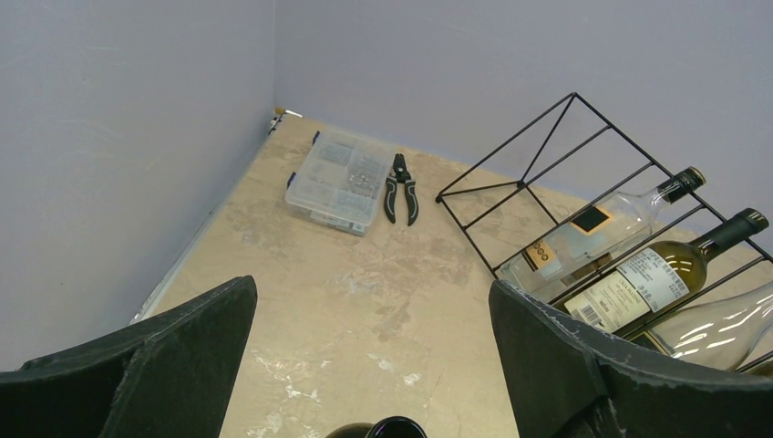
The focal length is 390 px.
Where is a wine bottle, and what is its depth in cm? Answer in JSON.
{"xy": [658, 277], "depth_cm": 45.9}
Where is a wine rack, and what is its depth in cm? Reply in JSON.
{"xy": [572, 99], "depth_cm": 66.1}
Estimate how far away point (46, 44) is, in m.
0.29
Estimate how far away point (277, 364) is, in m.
0.46
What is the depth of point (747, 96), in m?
0.63
